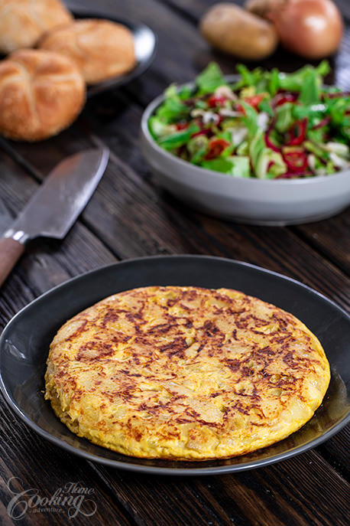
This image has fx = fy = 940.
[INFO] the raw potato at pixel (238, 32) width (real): 0.054 metres
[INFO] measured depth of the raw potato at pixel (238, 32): 1.112 metres
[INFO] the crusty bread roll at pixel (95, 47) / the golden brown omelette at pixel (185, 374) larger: The golden brown omelette
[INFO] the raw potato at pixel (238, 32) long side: 0.093 metres
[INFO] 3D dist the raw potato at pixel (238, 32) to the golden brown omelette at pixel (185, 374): 0.563 metres
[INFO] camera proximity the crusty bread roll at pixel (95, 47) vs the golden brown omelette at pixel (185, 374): The golden brown omelette
